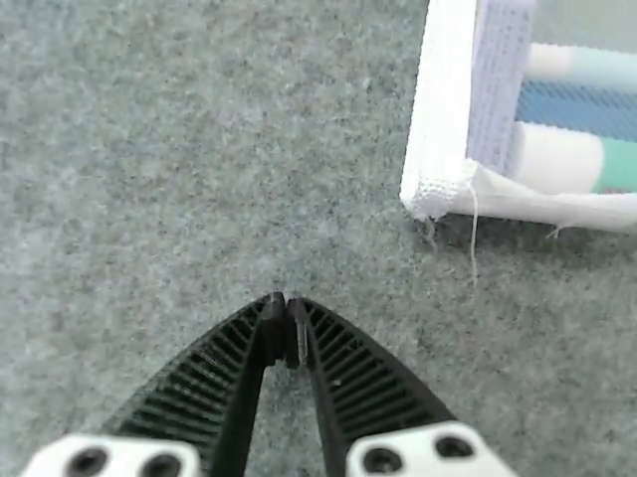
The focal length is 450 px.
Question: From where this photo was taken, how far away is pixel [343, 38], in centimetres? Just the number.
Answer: 13.8

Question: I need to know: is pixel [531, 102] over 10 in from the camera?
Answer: No

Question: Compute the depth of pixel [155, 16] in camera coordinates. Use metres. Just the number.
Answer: 0.135

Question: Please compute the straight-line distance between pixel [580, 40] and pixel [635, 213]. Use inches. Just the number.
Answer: 2.4

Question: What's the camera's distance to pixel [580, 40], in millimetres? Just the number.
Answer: 143

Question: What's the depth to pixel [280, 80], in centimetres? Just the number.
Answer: 13.6

